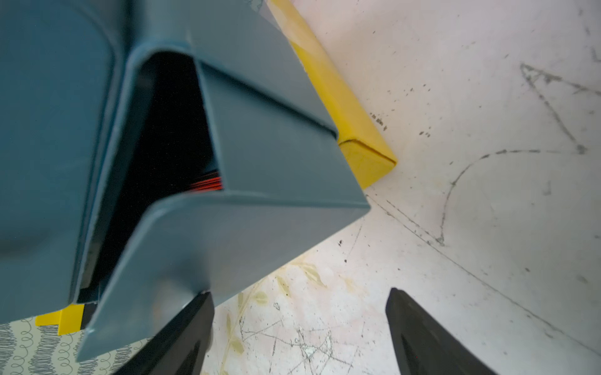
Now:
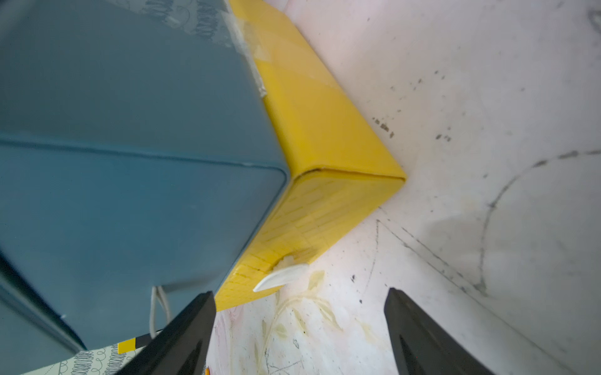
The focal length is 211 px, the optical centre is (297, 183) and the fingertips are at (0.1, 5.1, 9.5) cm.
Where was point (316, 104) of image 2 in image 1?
[338, 93]
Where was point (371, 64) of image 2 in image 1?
[373, 69]
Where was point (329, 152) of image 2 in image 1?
[357, 128]
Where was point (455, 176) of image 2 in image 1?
[430, 162]
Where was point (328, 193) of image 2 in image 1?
[352, 162]
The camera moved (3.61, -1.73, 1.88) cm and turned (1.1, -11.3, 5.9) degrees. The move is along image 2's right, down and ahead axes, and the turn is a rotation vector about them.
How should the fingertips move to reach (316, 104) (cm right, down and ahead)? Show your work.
Same point in image 1: (338, 93)
Lens distortion: small
With the camera's turn undone = (338, 93) rotated by (-1.1, 11.3, -5.9) degrees = (373, 87)
Shift in x = 373 - 316 = 57 px
Pixels from centre = 373 - 297 = 76 px
Depth = (focal length * move right - pixels from centre * move ahead) / shift = (211 * 3.61 - 76 * 1.88) / 57 = (761.71 - 142.88) / 57 = 618.83 / 57 = 10.9 cm
Right of the camera ≈ 1.0 cm
Down from the camera ≈ -3.8 cm
Offset = (right, down, depth) - fingertips = (1.0, -3.8, 10.9) - (0.1, 5.1, 9.5) = (0.9, -8.9, 1.4) cm
Would the fingertips close on that exact spot? no
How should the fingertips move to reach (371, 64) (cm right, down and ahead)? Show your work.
Same point in image 1: (373, 69)
Lens distortion: small
With the camera's turn undone = (373, 69) rotated by (-1.1, 11.3, -5.9) degrees = (409, 54)
Shift in x = 409 - 371 = 38 px
Pixels from centre = 409 - 297 = 112 px
Depth = (focal length * move right - pixels from centre * move ahead) / shift = (211 * 3.61 - 112 * 1.88) / 38 = (761.71 - 210.56) / 38 = 551.15 / 38 = 14.5 cm
Right of the camera ≈ 5.1 cm
Down from the camera ≈ -7.6 cm
Offset = (right, down, depth) - fingertips = (5.1, -7.6, 14.5) - (0.1, 5.1, 9.5) = (5.0, -12.7, 5.0) cm
Would the fingertips close on that exact spot? no
